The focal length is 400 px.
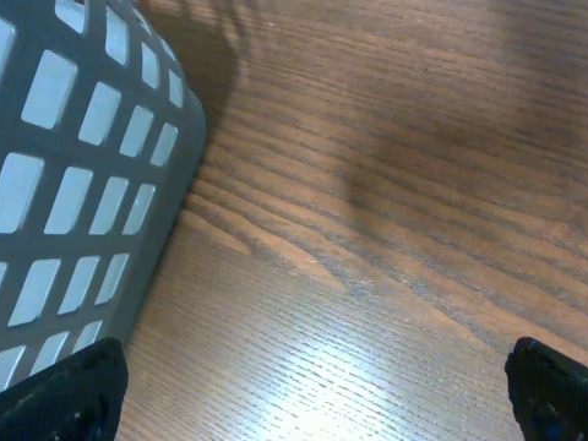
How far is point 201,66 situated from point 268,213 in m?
0.102

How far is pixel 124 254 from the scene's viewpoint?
18.9 centimetres

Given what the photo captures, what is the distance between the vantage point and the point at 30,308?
0.143m

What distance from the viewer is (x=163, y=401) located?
23.2 cm

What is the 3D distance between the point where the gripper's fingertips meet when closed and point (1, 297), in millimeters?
102

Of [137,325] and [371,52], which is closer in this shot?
[371,52]

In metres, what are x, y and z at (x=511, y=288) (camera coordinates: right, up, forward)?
(0.106, -0.033, 0.188)

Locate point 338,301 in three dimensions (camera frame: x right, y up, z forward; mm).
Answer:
(24, -43, 210)

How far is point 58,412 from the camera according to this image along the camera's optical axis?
0.256 feet

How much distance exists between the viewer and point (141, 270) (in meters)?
0.217

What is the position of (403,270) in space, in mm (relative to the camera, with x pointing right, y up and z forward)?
(57, -26, 203)

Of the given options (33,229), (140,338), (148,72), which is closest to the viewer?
(33,229)

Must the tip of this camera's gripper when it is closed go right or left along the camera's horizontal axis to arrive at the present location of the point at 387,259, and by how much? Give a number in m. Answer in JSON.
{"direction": "right", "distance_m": 0.046}

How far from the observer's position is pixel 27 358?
15.1 centimetres

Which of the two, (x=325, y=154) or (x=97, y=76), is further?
(x=325, y=154)

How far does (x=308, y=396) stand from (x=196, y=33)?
22.4 centimetres

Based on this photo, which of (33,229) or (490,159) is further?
(490,159)

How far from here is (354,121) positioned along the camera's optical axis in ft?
0.712

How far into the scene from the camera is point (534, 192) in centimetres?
18.9

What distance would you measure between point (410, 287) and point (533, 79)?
0.122 meters

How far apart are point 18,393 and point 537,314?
200 mm

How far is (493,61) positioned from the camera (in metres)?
0.200

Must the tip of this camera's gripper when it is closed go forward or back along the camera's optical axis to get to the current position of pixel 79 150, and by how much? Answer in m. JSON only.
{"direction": "forward", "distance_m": 0.042}

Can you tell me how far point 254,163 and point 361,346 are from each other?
0.117 metres

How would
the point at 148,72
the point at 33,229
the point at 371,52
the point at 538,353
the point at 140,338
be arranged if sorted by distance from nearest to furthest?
the point at 538,353, the point at 33,229, the point at 148,72, the point at 371,52, the point at 140,338

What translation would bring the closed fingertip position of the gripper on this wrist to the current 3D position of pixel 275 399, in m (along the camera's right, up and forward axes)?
(-0.014, -0.063, 0.120)

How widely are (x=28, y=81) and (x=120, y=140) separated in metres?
0.045
